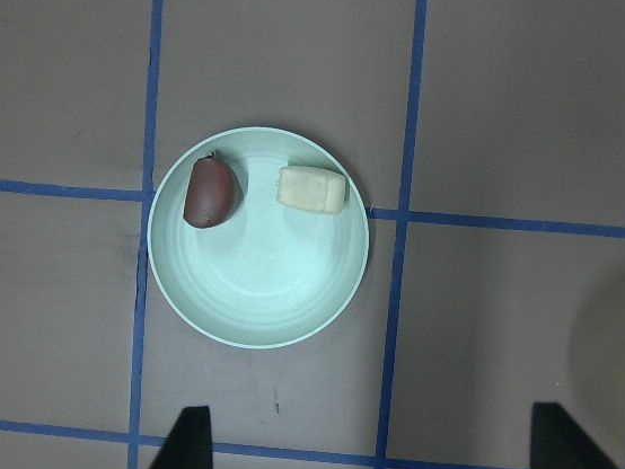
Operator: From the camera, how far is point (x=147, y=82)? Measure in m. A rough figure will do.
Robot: around 0.49 meters
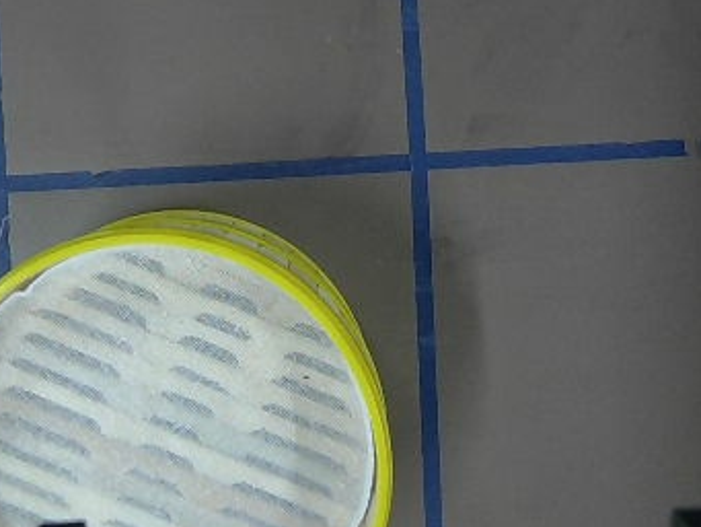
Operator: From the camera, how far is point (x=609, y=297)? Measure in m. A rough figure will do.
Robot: around 0.56 meters
